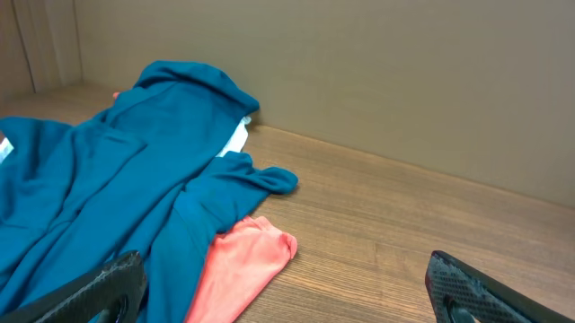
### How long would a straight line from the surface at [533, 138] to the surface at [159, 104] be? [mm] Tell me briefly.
Around 688 millimeters, point to point.

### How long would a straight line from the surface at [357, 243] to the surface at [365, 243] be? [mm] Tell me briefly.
Around 12 millimeters, point to point.

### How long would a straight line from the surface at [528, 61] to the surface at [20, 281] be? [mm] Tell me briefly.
Around 706 millimeters, point to point.

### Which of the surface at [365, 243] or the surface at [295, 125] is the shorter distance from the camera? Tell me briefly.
The surface at [365, 243] is nearer the lens.

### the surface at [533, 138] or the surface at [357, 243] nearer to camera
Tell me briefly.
The nearer one is the surface at [357, 243].

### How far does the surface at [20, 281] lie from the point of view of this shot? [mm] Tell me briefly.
Maybe 206 millimeters.

